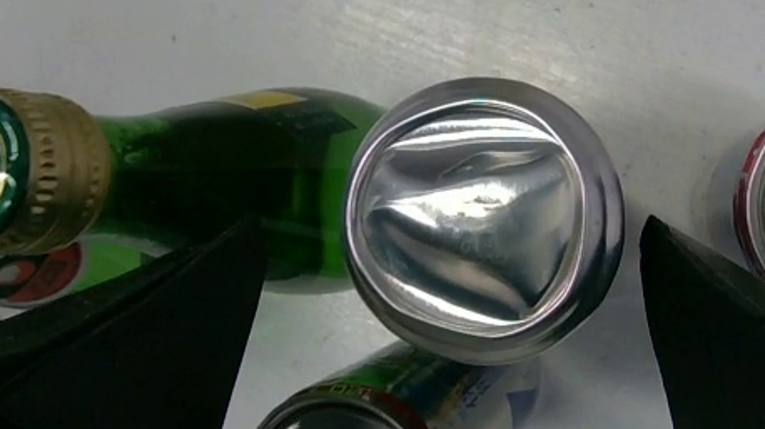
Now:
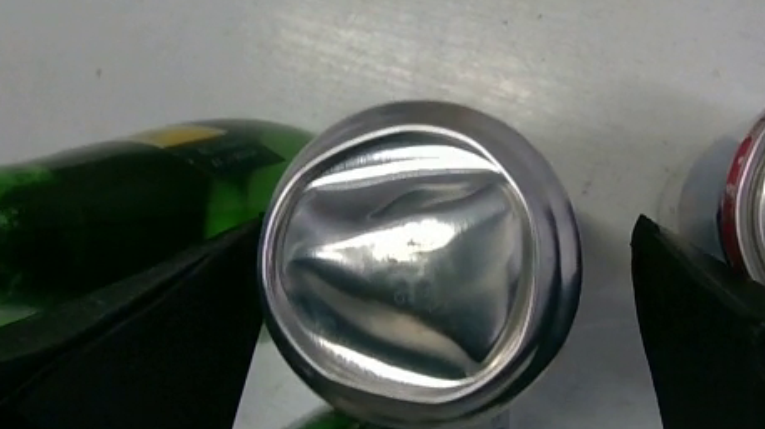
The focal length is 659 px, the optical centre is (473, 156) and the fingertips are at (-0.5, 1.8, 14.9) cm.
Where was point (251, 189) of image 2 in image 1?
[329, 151]
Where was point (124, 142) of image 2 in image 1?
[221, 103]
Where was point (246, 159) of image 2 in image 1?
[325, 124]
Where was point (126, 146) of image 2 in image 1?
[224, 106]
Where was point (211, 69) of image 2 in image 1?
[278, 40]
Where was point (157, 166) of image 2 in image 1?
[252, 125]
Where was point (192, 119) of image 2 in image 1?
[270, 86]
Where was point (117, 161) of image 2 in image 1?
[221, 118]
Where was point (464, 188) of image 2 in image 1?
[526, 156]
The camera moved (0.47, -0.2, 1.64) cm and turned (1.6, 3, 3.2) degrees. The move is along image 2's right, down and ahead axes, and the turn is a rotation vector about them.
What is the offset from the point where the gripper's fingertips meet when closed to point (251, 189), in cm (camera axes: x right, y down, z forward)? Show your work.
In image 1: (329, 151)
Lens distortion: small
Corrected for the turn = (329, 151) rotated by (-1.6, -3, -3.2) degrees = (293, 179)
Parallax in x = 293 − 251 = 42 px
Pixels from centre = 293 − 473 = -180 px
Depth = (focal length × move right − pixels from centre × move ahead) / parallax = (659 × 0.47 − (-180) × 1.64) / 42 = (309.73 − (-295.2)) / 42 = 604.93 / 42 = 14.4 cm
Right of the camera = (x − centre x) × depth / focal length = (251 − 473) × 14.4 / 659 = -4.9 cm
Down from the camera = (y − centre y) × depth / focal length = (189 − 156) × 14.4 / 659 = 0.7 cm
From the fingertips = (right, down, depth) − fingertips = (-4.9, 0.7, 14.4) − (-0.5, 1.8, 14.9) = (-4.4, -1.1, -0.5) cm
Would closing now pinch that exact spot? maybe
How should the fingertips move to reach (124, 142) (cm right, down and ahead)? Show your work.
In image 1: (221, 103)
Lens distortion: small
Corrected for the turn = (221, 103) rotated by (-1.6, -3, -3.2) degrees = (179, 136)
Parallax in x = 179 − 124 = 55 px
Pixels from centre = 179 − 473 = -294 px
Depth = (focal length × move right − pixels from centre × move ahead) / parallax = (659 × 0.47 − (-294) × 1.64) / 55 = (309.73 − (-482.16)) / 55 = 791.89 / 55 = 14.4 cm
Right of the camera = (x − centre x) × depth / focal length = (124 − 473) × 14.4 / 659 = -7.6 cm
Down from the camera = (y − centre y) × depth / focal length = (142 − 156) × 14.4 / 659 = -0.3 cm
From the fingertips = (right, down, depth) − fingertips = (-7.6, -0.3, 14.4) − (-0.5, 1.8, 14.9) = (-7.1, -2.1, -0.5) cm
Would closing now pinch that exact spot? no
